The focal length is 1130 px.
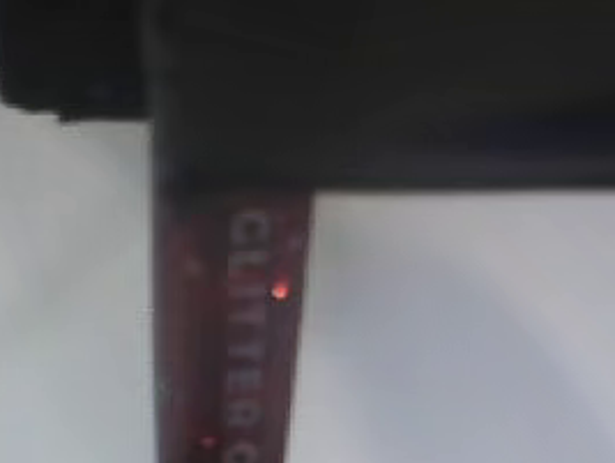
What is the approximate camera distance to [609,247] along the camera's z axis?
61.3 centimetres

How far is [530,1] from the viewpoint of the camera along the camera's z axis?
6.3 centimetres

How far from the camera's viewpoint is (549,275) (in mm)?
578

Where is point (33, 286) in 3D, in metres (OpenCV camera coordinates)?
(-0.100, 0.020, 0.408)

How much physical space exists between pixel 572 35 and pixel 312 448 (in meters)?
0.405

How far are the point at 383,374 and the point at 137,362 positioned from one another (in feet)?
0.395

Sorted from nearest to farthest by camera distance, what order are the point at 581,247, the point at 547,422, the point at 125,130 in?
the point at 125,130 → the point at 547,422 → the point at 581,247

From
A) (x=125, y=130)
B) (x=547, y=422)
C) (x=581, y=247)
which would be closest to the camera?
(x=125, y=130)

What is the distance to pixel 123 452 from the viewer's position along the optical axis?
407mm

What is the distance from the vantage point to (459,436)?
1.660ft

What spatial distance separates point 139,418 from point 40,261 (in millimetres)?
69

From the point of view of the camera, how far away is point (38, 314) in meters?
0.405

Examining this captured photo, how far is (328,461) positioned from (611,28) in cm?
40.9

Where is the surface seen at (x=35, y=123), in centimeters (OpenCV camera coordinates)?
(-10.5, -4.2, 43.2)

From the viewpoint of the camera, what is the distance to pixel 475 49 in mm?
64

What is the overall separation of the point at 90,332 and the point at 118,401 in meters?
0.028

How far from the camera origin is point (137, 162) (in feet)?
1.492

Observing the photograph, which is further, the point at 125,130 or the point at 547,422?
the point at 547,422

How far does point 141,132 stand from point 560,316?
236mm

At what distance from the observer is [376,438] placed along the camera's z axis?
0.478 m

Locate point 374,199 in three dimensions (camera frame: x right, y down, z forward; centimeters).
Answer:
(3.0, -1.5, 52.7)
